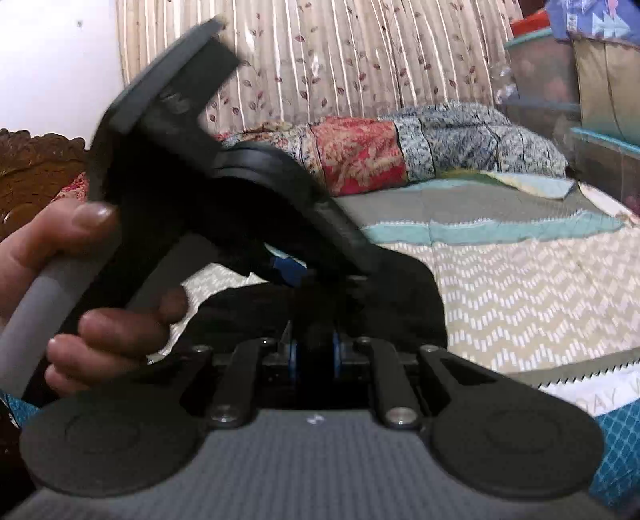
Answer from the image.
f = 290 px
Operator: What's the depth of pixel (275, 486) in this frame?
(A) 3.7 cm
(B) 1.8 cm
Robot: (A)
Operator: Distance between the patchwork quilt at (384, 152) and the floral curtain at (360, 60) please
(A) 29.5 cm
(B) 47.2 cm
(C) 18.5 cm
(D) 75.4 cm
Robot: (D)
Operator: Depth check: which is nearer the camera, the patchwork quilt at (384, 152) or the floral curtain at (360, 60)?
(A) the floral curtain
(B) the patchwork quilt
Robot: (B)
